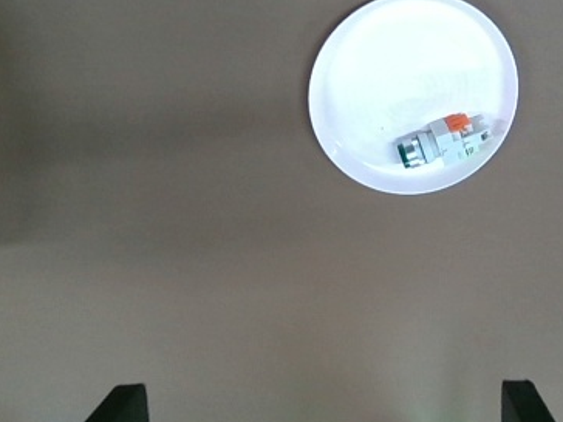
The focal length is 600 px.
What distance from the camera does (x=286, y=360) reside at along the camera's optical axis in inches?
26.47

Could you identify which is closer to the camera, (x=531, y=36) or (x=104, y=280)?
(x=531, y=36)

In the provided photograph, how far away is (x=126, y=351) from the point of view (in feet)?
2.21

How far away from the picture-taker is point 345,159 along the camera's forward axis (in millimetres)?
546

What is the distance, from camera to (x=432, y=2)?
0.48 m

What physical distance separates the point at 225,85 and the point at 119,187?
14.3 cm

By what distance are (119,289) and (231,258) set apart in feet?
0.39

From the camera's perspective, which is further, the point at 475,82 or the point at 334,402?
the point at 334,402

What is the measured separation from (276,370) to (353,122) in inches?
11.86

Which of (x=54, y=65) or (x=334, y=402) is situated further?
(x=334, y=402)

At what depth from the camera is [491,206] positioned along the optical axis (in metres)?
0.57

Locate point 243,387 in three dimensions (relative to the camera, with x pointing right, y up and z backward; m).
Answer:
(-0.040, -0.196, -0.693)

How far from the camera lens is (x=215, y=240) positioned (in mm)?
604

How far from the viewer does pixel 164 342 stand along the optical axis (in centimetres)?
66.7

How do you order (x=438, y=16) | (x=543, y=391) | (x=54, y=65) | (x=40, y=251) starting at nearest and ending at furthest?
1. (x=438, y=16)
2. (x=54, y=65)
3. (x=40, y=251)
4. (x=543, y=391)

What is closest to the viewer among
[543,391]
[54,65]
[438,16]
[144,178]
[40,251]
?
[438,16]

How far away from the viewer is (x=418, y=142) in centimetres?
52.1

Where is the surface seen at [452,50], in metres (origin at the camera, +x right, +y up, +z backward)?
(0.148, 0.140, -0.498)

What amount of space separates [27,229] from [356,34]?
36.4 centimetres

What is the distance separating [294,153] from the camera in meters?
0.56

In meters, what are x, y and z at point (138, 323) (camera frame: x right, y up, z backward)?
(-0.146, -0.116, -0.656)

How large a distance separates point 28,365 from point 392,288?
39.7cm
